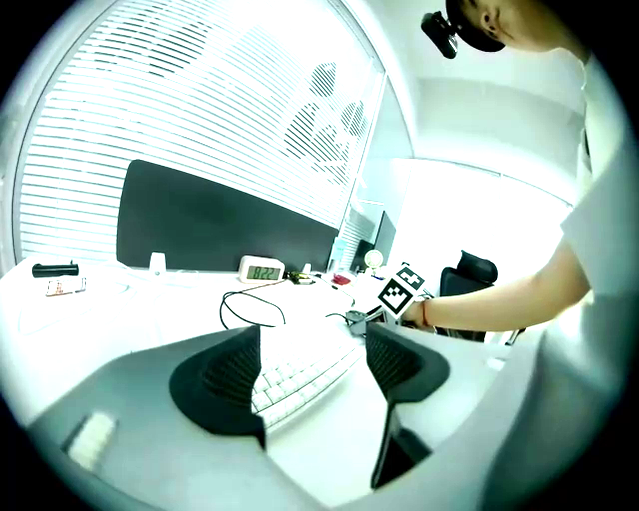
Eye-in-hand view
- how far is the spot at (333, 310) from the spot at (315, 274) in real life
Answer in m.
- Roughly 0.294 m in a straight line.
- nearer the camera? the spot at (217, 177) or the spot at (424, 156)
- The spot at (217, 177) is in front.
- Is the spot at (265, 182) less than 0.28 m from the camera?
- No.
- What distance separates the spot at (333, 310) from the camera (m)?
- Close to 0.440 m.
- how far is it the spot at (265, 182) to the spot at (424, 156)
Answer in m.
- It comes to 2.359 m.
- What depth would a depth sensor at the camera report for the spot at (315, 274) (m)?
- 0.718 m or so.
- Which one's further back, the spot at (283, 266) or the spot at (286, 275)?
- The farther one is the spot at (286, 275).
